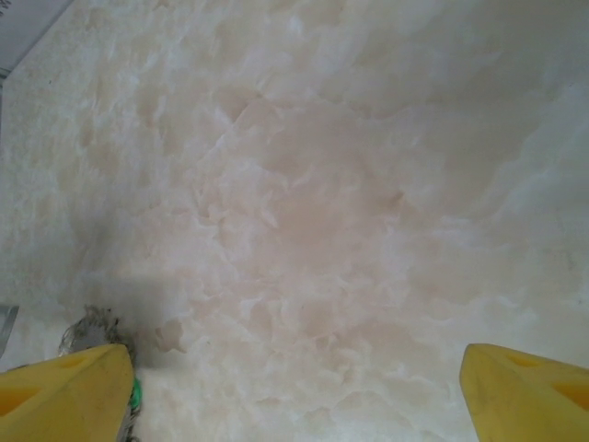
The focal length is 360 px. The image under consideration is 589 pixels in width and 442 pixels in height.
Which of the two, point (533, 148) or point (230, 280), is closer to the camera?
point (533, 148)

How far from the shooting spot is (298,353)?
0.22 m

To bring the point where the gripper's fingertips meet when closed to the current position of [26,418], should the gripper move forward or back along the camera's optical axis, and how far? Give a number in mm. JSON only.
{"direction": "back", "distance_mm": 33}

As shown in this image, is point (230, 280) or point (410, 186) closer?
point (410, 186)

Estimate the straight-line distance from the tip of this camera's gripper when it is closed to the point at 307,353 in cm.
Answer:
13.2

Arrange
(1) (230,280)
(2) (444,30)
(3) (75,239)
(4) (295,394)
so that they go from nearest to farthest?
(2) (444,30), (4) (295,394), (1) (230,280), (3) (75,239)

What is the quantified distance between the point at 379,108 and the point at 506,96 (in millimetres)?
62

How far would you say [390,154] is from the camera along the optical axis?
19.5 centimetres

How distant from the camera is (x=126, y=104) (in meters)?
0.37

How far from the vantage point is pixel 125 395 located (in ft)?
0.30

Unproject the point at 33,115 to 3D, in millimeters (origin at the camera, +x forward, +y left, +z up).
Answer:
(548, 400, 167)

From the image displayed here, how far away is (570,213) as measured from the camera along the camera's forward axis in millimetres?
146

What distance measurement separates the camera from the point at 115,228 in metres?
0.37

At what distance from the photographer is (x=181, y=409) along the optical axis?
28.7cm

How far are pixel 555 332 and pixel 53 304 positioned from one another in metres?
0.52

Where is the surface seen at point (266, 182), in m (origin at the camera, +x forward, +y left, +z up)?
(0.248, 0.019, 0.029)

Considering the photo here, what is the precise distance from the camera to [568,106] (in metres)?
0.15

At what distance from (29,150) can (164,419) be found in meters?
0.48

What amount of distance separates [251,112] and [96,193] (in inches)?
9.54

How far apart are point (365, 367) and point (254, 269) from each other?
9.7 centimetres

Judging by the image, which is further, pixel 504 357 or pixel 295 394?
pixel 295 394

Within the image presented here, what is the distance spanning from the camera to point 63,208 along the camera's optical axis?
457 mm

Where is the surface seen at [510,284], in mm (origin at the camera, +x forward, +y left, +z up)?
(157, -94, -26)

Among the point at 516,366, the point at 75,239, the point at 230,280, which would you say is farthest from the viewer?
the point at 75,239

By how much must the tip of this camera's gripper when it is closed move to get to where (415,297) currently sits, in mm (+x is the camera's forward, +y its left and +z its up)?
(89, -60, -1)

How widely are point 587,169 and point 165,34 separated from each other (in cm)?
34.7

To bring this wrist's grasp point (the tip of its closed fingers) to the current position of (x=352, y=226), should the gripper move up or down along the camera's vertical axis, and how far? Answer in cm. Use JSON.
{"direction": "up", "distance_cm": 3.5}
